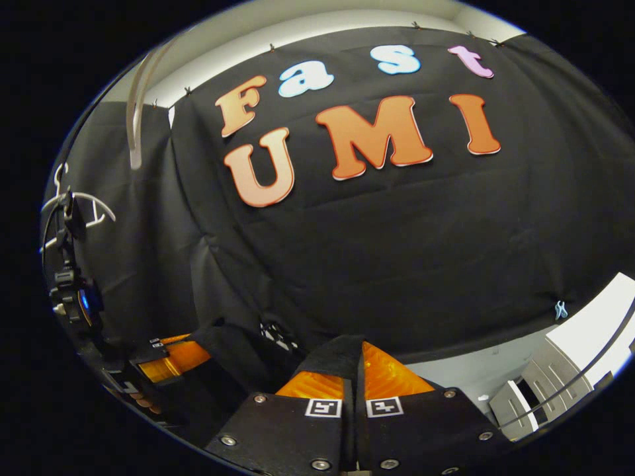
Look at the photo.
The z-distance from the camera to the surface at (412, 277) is 0.792 m.
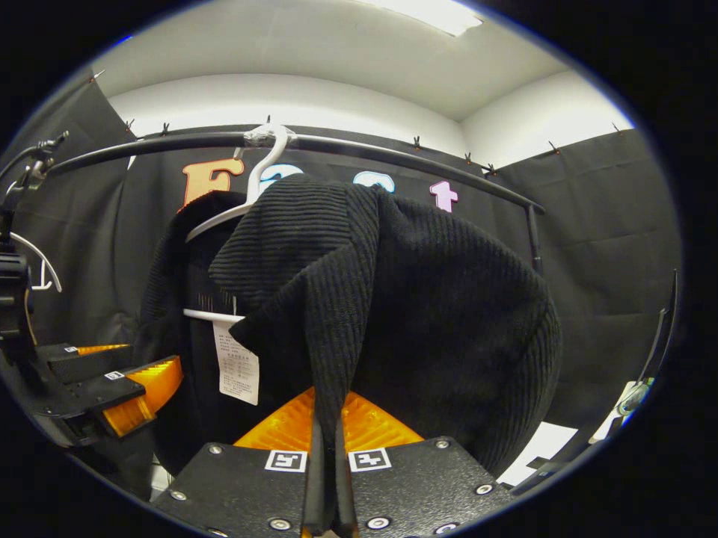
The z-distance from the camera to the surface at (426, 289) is 0.122 m.
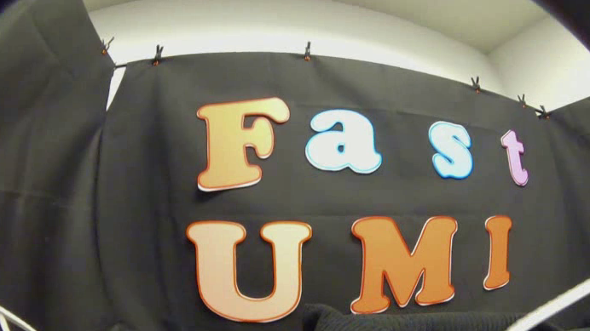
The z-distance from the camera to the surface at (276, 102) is 0.843 m.
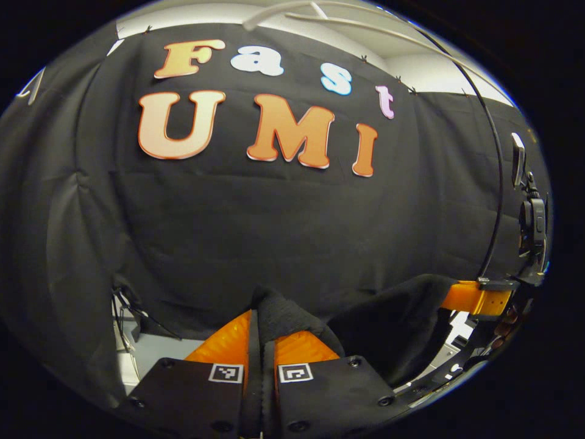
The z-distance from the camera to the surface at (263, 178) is 0.665 m.
